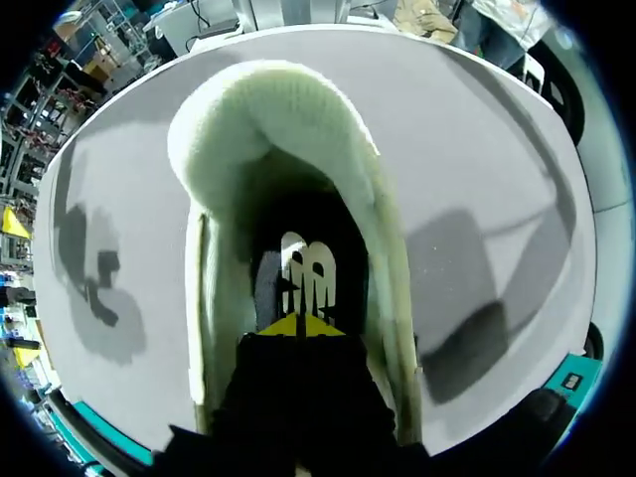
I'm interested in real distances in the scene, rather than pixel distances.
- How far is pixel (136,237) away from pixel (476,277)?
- Estimated: 0.317 m.
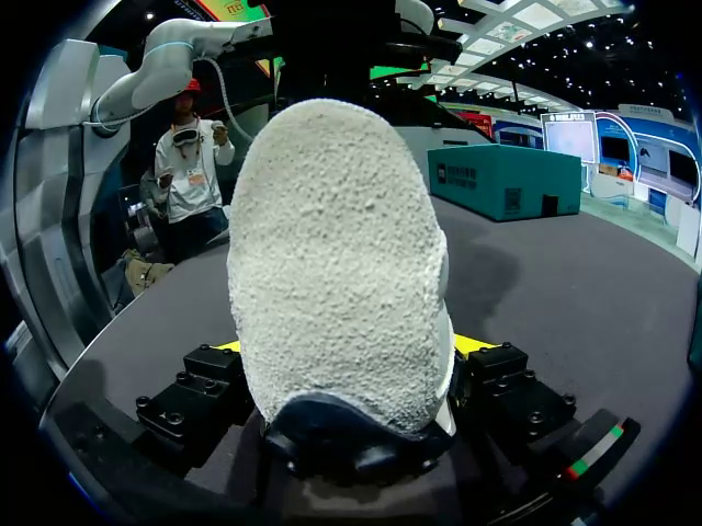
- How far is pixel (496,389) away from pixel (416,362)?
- Estimated: 0.033 m.
